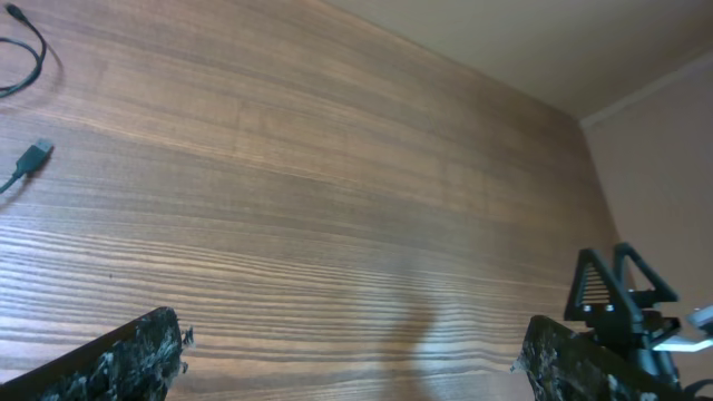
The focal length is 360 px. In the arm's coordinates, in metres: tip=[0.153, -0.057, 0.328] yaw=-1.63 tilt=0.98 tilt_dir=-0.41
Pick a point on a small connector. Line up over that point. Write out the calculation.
Small connector: at (36, 156)
Going straight down, the gripper lands at: (199, 358)
Gap right in the picture ≈ -0.191 m
Gap up in the picture ≈ 0.183 m
Picture right, in the arm's axes = (cos(yaw), sin(yaw)) = (cos(-1.63), sin(-1.63)) = (-0.059, -0.998)
Picture up, in the arm's axes = (-sin(yaw), cos(yaw)) = (0.998, -0.059)
Move = gap right × picture right + gap up × picture up = -0.191 × (-0.059, -0.998) + 0.183 × (0.998, -0.059) = (0.194, 0.180) m
Target = tip + move = (0.153, -0.057) + (0.194, 0.180) = (0.347, 0.123) m
Distance to move = √(0.194² + 0.180²) = 0.265 m
Lined up before moving (within 0.02 m)? 0.265 ≥ 0.02, so no
